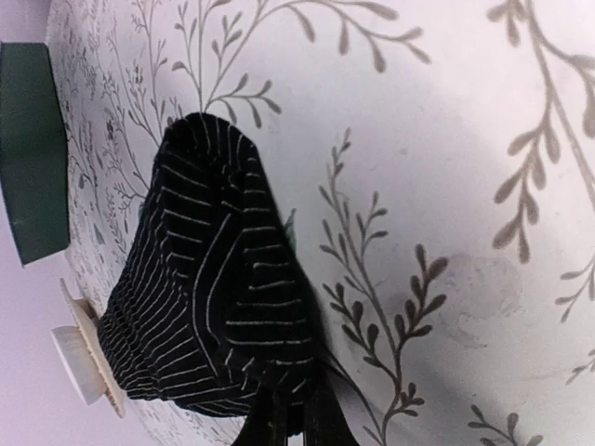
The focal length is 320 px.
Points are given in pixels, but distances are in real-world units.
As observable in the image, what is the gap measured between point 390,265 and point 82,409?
0.572 m

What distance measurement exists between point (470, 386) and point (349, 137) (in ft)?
0.220

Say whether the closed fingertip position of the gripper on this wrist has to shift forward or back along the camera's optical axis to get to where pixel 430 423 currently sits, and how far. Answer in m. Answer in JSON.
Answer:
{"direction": "back", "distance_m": 0.023}

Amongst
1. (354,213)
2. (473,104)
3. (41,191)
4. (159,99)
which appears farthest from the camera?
(41,191)

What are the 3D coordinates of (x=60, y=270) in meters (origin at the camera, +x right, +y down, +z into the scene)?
(-0.451, 0.101, 0.491)

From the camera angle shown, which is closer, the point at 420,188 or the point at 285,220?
the point at 420,188

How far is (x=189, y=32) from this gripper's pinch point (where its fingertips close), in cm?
12.8

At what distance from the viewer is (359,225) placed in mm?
74

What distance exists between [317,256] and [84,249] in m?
0.340

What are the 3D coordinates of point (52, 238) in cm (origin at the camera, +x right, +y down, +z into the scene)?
(-33.6, 2.8, 35.0)

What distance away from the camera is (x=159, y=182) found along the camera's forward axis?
0.094m

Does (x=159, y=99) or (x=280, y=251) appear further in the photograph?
(x=159, y=99)

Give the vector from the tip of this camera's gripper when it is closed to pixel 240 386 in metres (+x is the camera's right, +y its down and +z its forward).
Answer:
(-0.019, 0.004, 0.001)

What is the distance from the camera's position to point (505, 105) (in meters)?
0.047

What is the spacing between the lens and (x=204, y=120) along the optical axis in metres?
0.097

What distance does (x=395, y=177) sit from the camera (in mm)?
65

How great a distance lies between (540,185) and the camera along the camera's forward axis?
46 mm

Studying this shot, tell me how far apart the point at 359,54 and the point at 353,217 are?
0.038 m

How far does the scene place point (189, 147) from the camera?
0.100 m

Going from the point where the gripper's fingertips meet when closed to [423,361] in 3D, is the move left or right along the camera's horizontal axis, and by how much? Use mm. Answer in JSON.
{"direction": "right", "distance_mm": 32}

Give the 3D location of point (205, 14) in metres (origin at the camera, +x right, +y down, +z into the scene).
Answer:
(-0.031, -0.071, 0.092)

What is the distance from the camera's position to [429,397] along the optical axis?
7.0cm

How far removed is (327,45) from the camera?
6.8cm

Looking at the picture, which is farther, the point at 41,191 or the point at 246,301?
the point at 41,191

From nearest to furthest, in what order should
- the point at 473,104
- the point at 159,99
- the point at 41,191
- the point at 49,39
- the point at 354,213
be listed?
the point at 473,104
the point at 354,213
the point at 159,99
the point at 41,191
the point at 49,39

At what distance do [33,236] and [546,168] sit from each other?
0.473m
